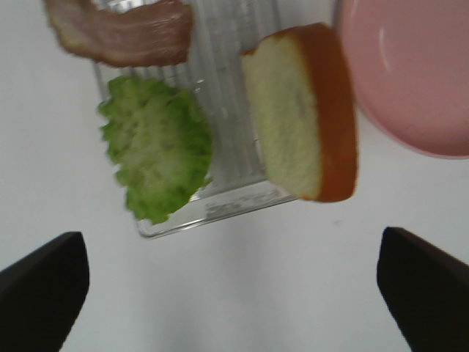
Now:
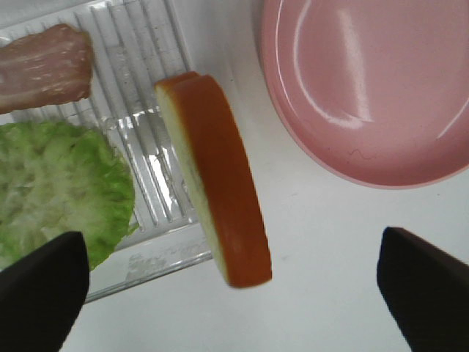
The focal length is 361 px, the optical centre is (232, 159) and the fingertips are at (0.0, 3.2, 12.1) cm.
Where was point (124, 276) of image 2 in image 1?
[204, 215]
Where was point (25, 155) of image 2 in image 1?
[133, 105]
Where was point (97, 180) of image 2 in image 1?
[184, 135]
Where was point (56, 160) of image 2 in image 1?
[154, 113]
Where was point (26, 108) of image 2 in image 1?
[135, 66]
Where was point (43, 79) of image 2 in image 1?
[152, 43]
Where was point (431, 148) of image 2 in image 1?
out of view
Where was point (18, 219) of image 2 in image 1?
[126, 155]
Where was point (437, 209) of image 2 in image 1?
out of view
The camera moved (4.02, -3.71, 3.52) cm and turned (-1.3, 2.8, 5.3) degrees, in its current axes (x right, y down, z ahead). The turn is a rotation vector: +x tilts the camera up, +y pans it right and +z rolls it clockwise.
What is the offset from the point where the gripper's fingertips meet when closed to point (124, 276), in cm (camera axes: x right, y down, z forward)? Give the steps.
Match in image 1: (204, 215)
Lens distortion: small
With the camera's turn undone = (204, 215) rotated by (1.3, -2.8, -5.3) degrees = (191, 210)
Disparity in x = 191 - 124 = 67 px
Pixels from centre = 191 - 232 = -41 px
Depth = (focal length · move right - pixels from centre · move ahead) / disparity = (361 · 4.02 - (-41) · 3.52) / 67 = (1451.22 - (-144.32)) / 67 = 1595.54 / 67 = 23.8 cm
Right of the camera = (x - centre x) · depth / focal length = (124 - 232) · 23.8 / 361 = -7.1 cm
Down from the camera = (y - centre y) · depth / focal length = (276 - 159) · 23.8 / 361 = 7.7 cm
Offset = (right, down, depth) - fingertips = (-7.1, 7.7, 23.8) - (0.0, 3.2, 12.1) = (-7.1, 4.5, 11.7) cm
Is that point where the fingertips would close? no
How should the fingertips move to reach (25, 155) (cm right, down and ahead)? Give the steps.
Match in image 1: (133, 105)
Lens distortion: small
With the camera's turn undone = (133, 105) rotated by (1.3, -2.8, -5.3) degrees = (108, 106)
Disparity in x = 108 - 25 = 83 px
Pixels from centre = 108 - 232 = -124 px
Depth = (focal length · move right - pixels from centre · move ahead) / disparity = (361 · 4.02 - (-124) · 3.52) / 83 = (1451.22 - (-436.48)) / 83 = 1887.7 / 83 = 22.7 cm
Right of the camera = (x - centre x) · depth / focal length = (25 - 232) · 22.7 / 361 = -13.0 cm
Down from the camera = (y - centre y) · depth / focal length = (155 - 159) · 22.7 / 361 = -0.3 cm
Offset = (right, down, depth) - fingertips = (-13.0, -0.3, 22.7) - (0.0, 3.2, 12.1) = (-13.0, -3.5, 10.6) cm
Is that point where the fingertips would close? no
